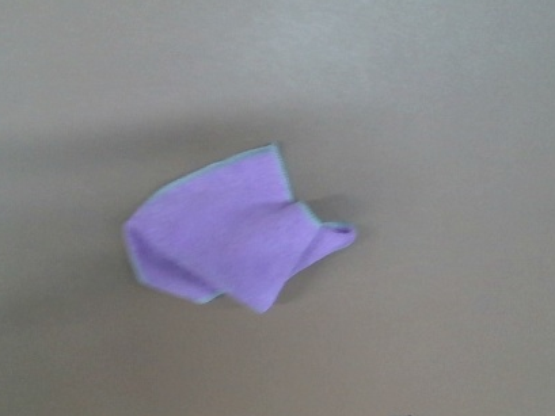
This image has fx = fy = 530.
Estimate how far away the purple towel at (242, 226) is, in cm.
48.2
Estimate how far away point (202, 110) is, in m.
0.437
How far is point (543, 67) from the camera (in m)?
0.429
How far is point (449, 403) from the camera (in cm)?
51.8
